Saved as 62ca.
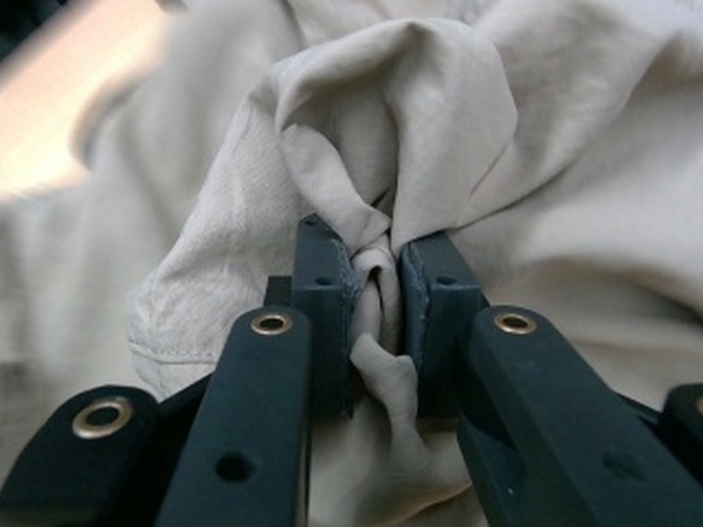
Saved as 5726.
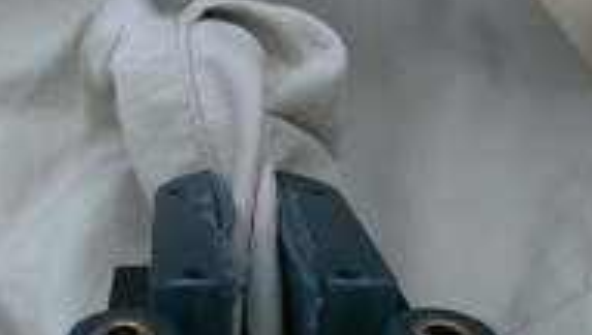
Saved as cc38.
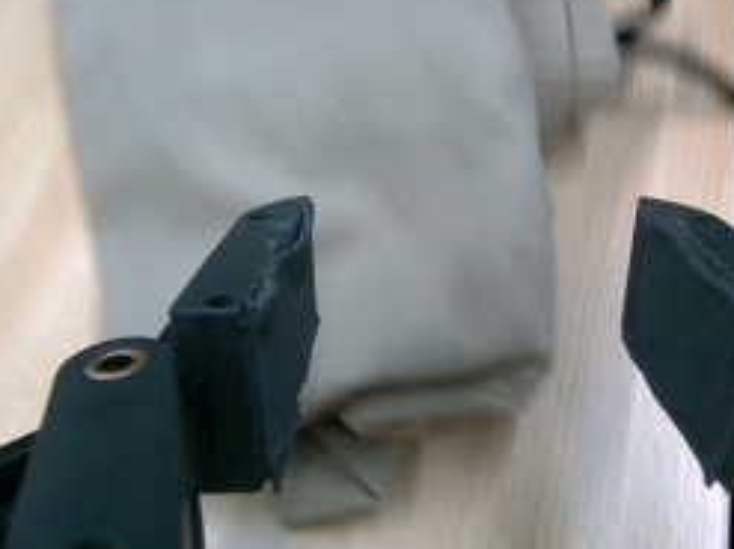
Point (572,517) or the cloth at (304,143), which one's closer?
point (572,517)
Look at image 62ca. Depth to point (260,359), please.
6.9 cm
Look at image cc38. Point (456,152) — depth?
16.3 cm
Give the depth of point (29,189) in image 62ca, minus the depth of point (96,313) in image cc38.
7.1 cm
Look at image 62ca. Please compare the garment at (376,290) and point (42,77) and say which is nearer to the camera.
the garment at (376,290)
